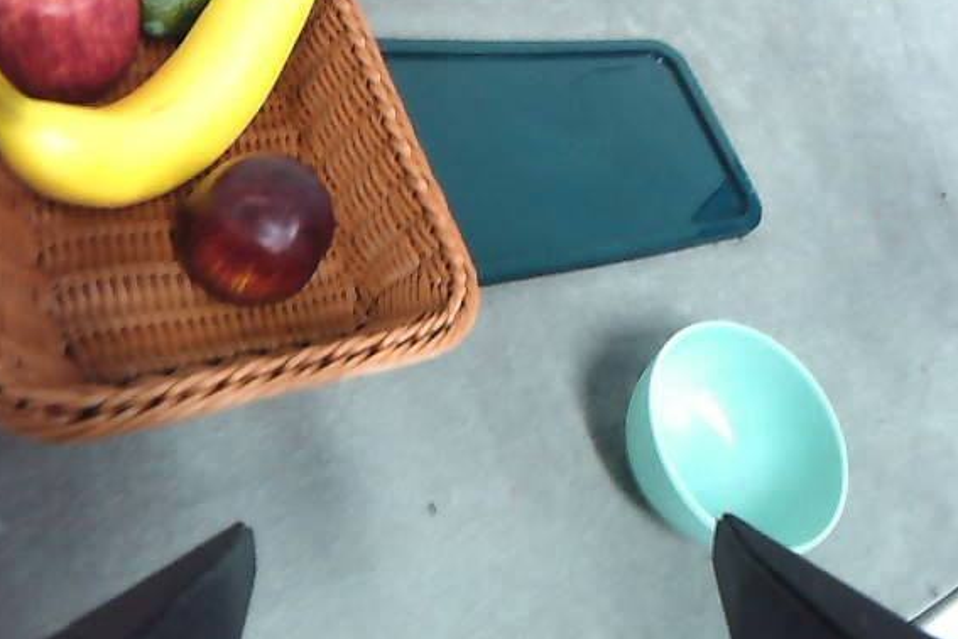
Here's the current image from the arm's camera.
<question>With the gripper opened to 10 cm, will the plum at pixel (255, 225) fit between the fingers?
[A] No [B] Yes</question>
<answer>[B] Yes</answer>
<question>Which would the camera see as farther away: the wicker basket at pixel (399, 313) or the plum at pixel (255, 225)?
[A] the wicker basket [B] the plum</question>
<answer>[A] the wicker basket</answer>
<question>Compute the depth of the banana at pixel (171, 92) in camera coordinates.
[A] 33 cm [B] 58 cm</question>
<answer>[A] 33 cm</answer>
